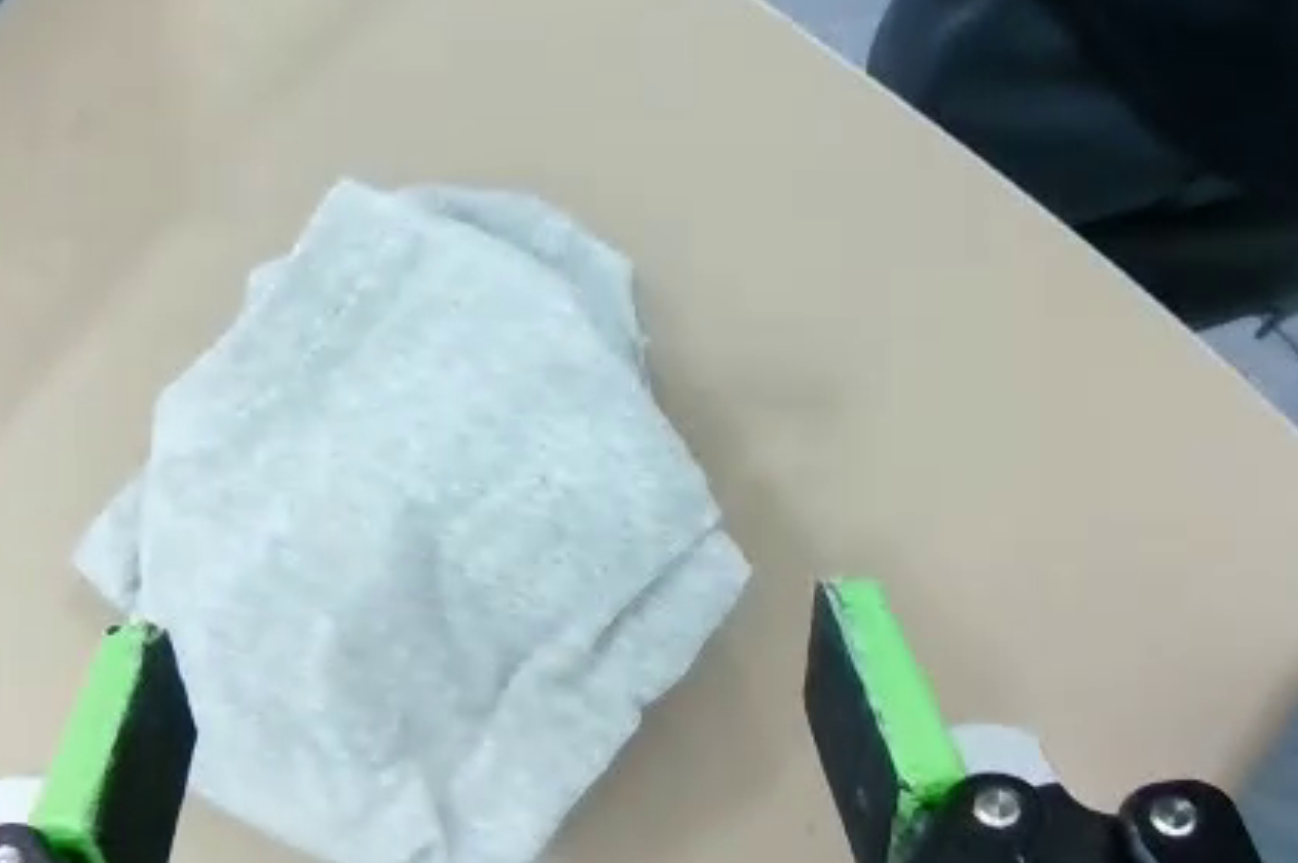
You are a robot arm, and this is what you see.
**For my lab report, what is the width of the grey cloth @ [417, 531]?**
approximately 6.2 in

